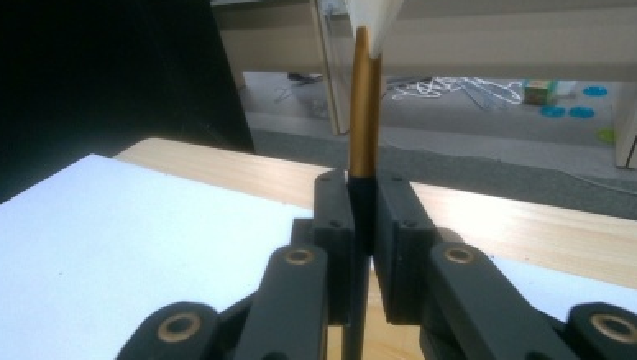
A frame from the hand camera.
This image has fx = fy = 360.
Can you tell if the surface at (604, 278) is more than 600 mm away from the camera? No.
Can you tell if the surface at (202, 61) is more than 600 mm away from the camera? Yes.
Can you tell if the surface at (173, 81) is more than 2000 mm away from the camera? No.
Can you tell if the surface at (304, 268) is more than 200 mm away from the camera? No.
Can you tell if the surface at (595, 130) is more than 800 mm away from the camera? Yes.
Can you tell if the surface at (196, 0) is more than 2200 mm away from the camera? No.
